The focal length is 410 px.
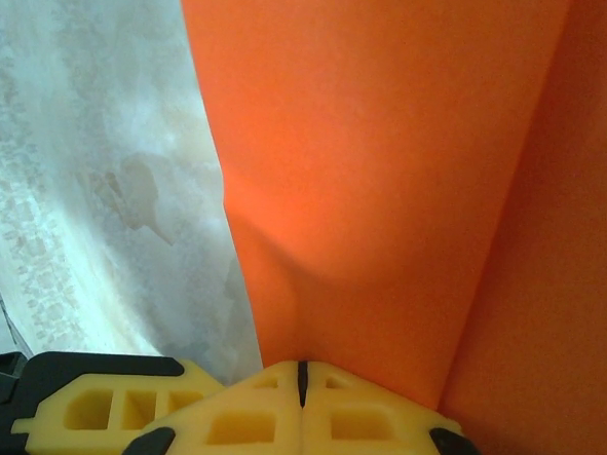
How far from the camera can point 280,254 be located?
86mm

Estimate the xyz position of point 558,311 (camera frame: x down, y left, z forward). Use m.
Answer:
(0.011, -0.033, 0.052)

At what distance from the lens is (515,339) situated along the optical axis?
0.057 metres

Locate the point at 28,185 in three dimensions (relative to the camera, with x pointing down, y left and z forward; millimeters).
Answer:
(-26, 170, 247)

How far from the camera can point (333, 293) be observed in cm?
7.9

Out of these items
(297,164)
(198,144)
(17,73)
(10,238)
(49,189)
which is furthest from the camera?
(10,238)

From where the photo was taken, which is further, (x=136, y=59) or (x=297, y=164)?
(x=136, y=59)

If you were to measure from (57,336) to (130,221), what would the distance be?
0.839 feet

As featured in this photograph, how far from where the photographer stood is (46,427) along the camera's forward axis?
0.300 feet

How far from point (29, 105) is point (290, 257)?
0.600 ft

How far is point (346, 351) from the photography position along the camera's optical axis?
0.083 metres

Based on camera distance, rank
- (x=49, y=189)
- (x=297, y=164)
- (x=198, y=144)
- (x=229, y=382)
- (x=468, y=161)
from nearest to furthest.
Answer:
(x=468, y=161) → (x=297, y=164) → (x=198, y=144) → (x=229, y=382) → (x=49, y=189)

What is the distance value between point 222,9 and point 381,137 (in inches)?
1.67

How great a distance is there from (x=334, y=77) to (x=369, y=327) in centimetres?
4.5

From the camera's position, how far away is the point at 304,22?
2.60 inches

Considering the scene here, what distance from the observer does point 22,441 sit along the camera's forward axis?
88 millimetres

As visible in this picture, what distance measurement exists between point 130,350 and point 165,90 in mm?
141

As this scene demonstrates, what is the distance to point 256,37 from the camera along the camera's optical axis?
0.244 ft

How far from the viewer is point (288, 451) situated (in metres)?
0.059

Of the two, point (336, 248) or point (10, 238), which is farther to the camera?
point (10, 238)

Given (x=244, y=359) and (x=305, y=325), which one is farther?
(x=244, y=359)

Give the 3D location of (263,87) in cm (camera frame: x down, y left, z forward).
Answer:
(-2.7, 0.8, 7.7)

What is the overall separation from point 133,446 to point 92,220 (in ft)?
0.459
